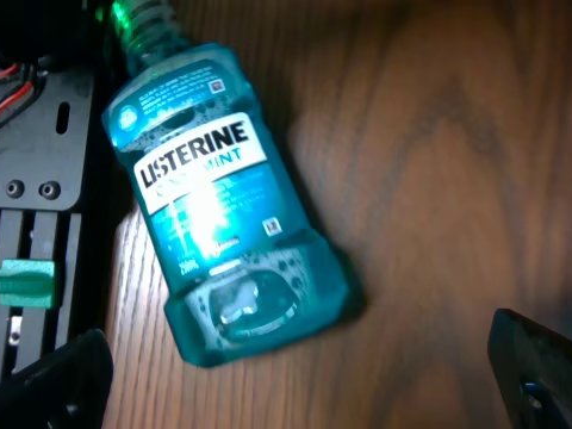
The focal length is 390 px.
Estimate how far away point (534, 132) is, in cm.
17.8
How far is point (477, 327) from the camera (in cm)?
17.2
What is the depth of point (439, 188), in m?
0.18
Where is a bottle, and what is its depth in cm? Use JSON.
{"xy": [260, 287], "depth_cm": 15.3}
